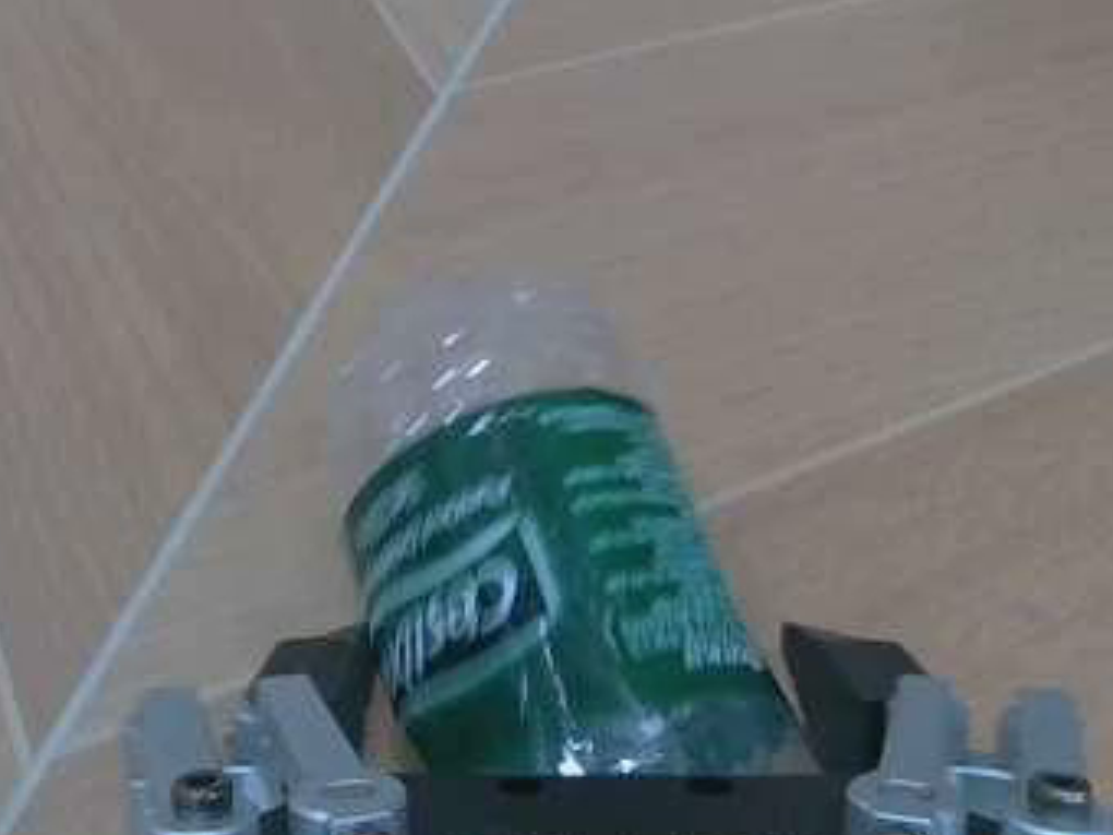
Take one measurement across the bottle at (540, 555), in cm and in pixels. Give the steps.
Physical size ≈ 5.6 cm
Endpoints: (369, 634), (685, 490)
Size in the image = √((685 − 369)² + (634 − 490)²) = 347 px
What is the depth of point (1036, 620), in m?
0.253
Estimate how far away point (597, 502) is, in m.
0.196
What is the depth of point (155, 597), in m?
0.238
